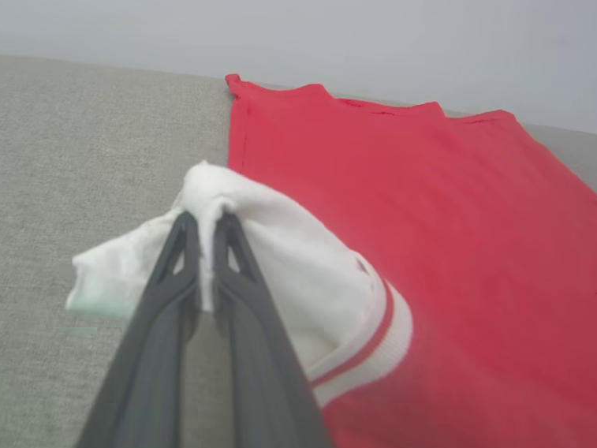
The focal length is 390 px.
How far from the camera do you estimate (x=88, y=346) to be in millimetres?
173

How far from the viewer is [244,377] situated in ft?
0.214

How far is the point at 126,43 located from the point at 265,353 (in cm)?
60.5

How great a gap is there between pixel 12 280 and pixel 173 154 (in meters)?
0.146

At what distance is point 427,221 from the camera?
307 mm

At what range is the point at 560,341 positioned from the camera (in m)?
0.259

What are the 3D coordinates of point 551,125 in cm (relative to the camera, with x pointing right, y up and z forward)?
(45.0, 18.0, 76.7)

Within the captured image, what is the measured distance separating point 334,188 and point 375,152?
8.0 cm

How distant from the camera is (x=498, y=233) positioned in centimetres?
32.1

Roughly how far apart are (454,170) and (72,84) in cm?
37.5

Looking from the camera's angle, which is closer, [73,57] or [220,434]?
[220,434]

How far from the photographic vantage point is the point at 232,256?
0.294 ft

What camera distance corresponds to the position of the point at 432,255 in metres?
0.283

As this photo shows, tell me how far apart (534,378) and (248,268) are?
0.218 meters

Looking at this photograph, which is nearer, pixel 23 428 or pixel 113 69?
pixel 23 428

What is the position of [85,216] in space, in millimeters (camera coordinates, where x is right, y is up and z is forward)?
(-133, 4, 221)

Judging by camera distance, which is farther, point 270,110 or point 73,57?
point 73,57

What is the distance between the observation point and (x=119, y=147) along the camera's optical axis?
0.279 meters

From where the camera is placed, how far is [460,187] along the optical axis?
1.161 ft

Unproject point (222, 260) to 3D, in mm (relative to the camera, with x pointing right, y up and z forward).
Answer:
(-17, -8, 84)

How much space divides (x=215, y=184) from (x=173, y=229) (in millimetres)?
16

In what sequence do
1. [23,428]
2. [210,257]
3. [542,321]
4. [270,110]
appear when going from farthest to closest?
[270,110] > [542,321] > [23,428] > [210,257]

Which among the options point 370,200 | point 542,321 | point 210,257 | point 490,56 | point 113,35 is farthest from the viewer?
point 490,56
